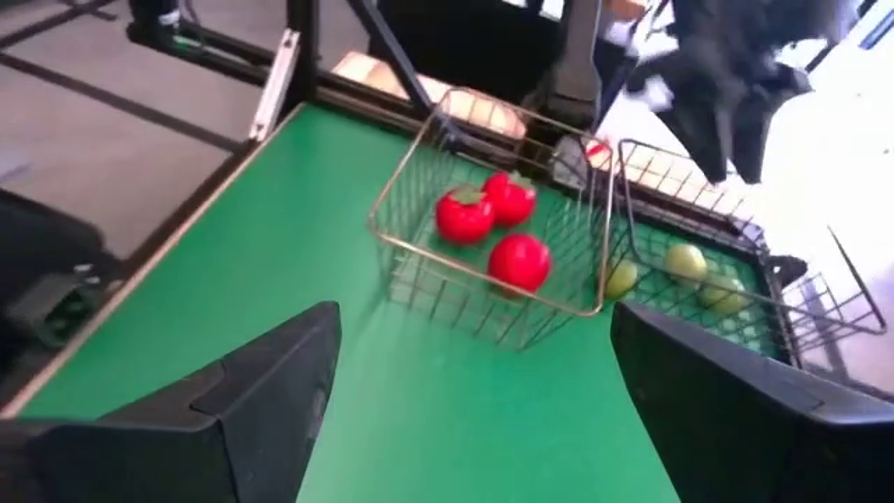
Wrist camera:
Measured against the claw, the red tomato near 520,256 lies right.
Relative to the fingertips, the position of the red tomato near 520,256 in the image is higher.
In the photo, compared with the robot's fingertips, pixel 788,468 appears lower.
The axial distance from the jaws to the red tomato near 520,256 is 398 millimetres.
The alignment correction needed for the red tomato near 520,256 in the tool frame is 74 millimetres right and 135 millimetres down.
